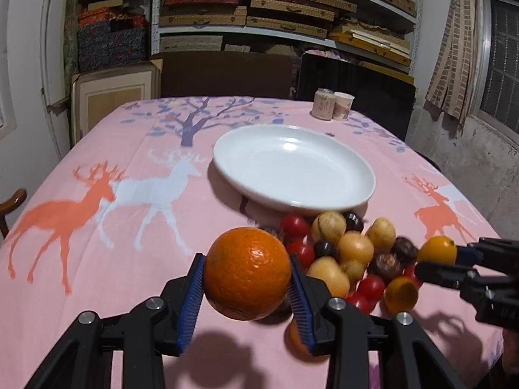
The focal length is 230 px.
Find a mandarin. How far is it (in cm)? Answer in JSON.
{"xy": [247, 266], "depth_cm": 9.2}
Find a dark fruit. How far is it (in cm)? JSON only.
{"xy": [323, 247], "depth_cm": 22.0}
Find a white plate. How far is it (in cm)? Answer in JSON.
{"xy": [285, 167], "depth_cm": 37.3}
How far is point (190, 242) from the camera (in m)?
0.240
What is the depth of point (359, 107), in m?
1.390
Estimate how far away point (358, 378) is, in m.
0.042
